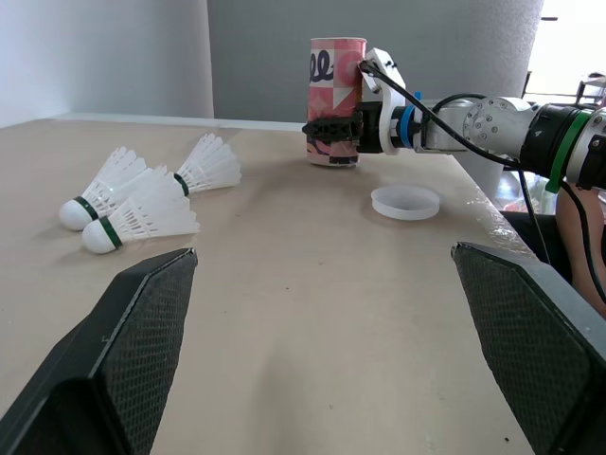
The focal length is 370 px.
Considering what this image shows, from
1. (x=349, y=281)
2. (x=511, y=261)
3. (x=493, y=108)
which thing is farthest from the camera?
(x=493, y=108)

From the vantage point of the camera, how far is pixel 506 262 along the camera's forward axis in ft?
0.257

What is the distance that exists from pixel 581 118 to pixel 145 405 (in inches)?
14.31

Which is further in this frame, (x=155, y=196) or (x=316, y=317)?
(x=155, y=196)

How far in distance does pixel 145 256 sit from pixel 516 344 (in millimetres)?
250

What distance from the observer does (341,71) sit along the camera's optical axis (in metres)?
0.422

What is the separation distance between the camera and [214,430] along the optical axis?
0.481 ft

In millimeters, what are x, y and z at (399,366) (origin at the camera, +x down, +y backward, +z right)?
(68, -179, 46)

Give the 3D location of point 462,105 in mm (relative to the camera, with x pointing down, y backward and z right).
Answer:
(-120, -364, 157)

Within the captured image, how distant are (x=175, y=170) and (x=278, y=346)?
0.313m

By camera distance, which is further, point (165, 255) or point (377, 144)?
point (377, 144)

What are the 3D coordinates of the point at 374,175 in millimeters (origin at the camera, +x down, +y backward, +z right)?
(-60, -441, 84)

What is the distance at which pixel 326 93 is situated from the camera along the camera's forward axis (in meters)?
0.435

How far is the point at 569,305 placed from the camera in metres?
0.065

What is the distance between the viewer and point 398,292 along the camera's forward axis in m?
0.234

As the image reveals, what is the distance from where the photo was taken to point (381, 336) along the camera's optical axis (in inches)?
7.77

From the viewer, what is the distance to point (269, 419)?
0.500 ft

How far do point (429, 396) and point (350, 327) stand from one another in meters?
0.055

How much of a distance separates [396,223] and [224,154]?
18.3cm

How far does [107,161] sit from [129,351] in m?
0.311

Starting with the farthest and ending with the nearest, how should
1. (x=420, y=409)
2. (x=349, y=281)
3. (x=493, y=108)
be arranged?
(x=493, y=108), (x=349, y=281), (x=420, y=409)

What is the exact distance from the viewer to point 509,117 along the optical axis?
1.090 feet

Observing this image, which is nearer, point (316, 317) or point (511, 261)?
point (511, 261)
